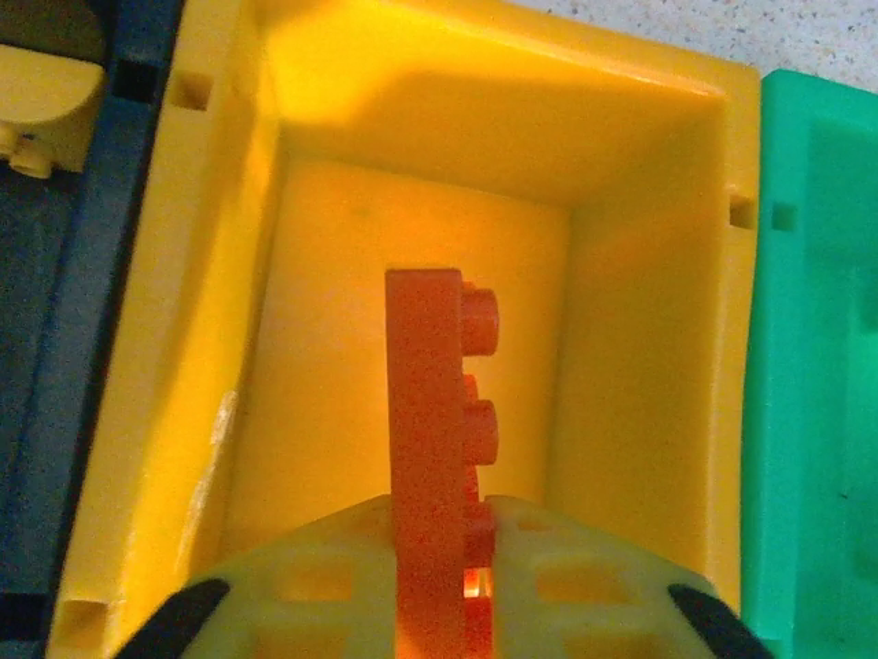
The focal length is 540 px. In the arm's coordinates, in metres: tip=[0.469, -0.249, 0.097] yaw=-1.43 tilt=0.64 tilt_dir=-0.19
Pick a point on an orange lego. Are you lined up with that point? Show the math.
Orange lego: at (434, 398)
Going straight down, the gripper lands at: (446, 525)
Gap right in the picture ≈ -0.008 m
Gap up in the picture ≈ 0.021 m
Picture right, in the arm's axes = (cos(yaw), sin(yaw)) = (cos(-1.43), sin(-1.43)) = (0.140, -0.990)
Picture up, in the arm's axes = (-sin(yaw), cos(yaw)) = (0.990, 0.140)
Move = gap right * picture right + gap up * picture up = -0.008 * (0.140, -0.990) + 0.021 * (0.990, 0.140) = (0.020, 0.011) m
Target = tip + move = (0.469, -0.249) + (0.020, 0.011) = (0.489, -0.238) m
Length of the move = sqrt(0.020^2 + 0.011^2) = 0.023 m
Lined up (within 0.02 m)? 0.023 >= 0.02, so no
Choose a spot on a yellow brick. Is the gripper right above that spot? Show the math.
Yellow brick: at (41, 103)
Going straight down, the gripper lands at: (446, 525)
Gap right in the picture ≈ -0.092 m
Gap up in the picture ≈ 0.093 m
Picture right, in the arm's axes = (cos(yaw), sin(yaw)) = (cos(-1.43), sin(-1.43)) = (0.140, -0.990)
Picture up, in the arm's axes = (-sin(yaw), cos(yaw)) = (0.990, 0.140)
Move = gap right * picture right + gap up * picture up = -0.092 * (0.140, -0.990) + 0.093 * (0.990, 0.140) = (0.079, 0.104) m
Target = tip + move = (0.469, -0.249) + (0.079, 0.104) = (0.548, -0.145) m
Length of the move = sqrt(0.079^2 + 0.104^2) = 0.131 m
Lined up (within 0.02 m)? 0.131 >= 0.02, so no
